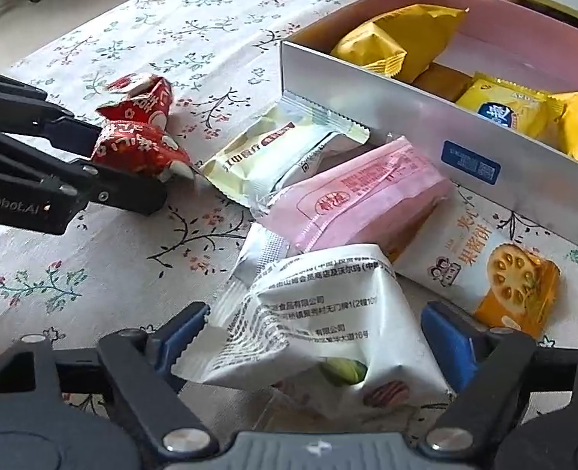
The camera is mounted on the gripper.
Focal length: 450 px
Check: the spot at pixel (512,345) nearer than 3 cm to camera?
no
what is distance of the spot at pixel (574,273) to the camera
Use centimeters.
Looks like 18.9 cm.
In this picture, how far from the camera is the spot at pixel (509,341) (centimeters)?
About 8.5 cm from the camera.
